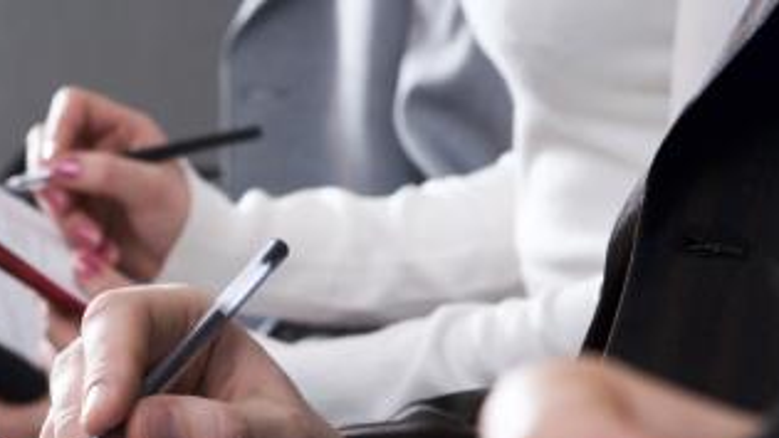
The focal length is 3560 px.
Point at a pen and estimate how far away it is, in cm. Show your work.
Position in the image: (149, 154)
Edge pixels: (6, 184), (263, 132)
Size in the image = sqrt((263 - 6)^2 + (184 - 132)^2) = 262 px
Real size: about 12.1 cm
Distance = focal length * real size / size in the image = 3560 * 12.1 / 262 = 164.4 cm
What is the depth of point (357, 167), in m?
1.810
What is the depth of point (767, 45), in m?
1.036
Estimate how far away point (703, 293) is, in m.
1.054
